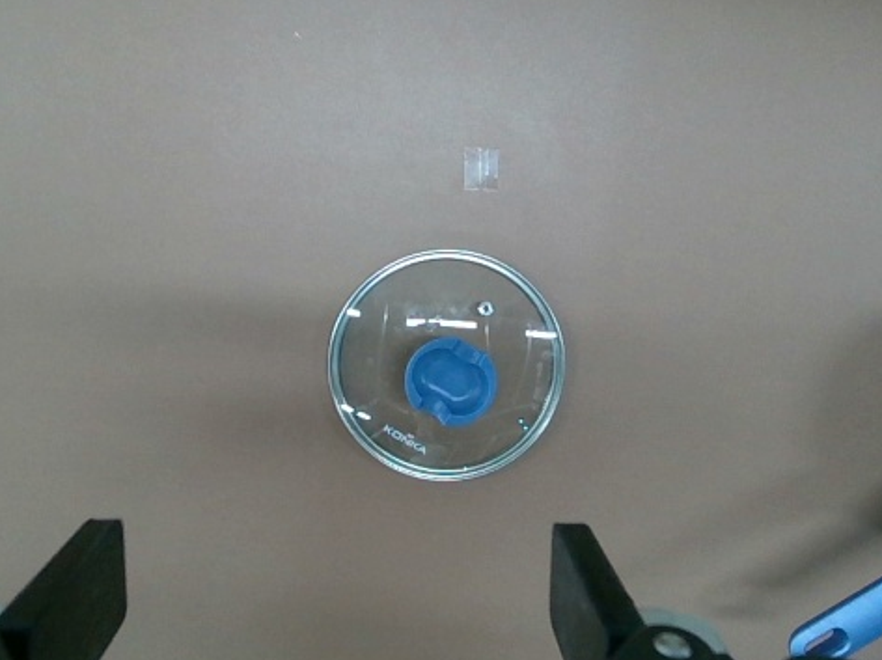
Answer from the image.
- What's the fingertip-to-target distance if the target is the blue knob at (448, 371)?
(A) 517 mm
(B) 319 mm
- B
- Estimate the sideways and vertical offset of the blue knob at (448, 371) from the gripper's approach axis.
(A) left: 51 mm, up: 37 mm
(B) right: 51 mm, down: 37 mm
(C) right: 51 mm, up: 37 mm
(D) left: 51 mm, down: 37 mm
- B
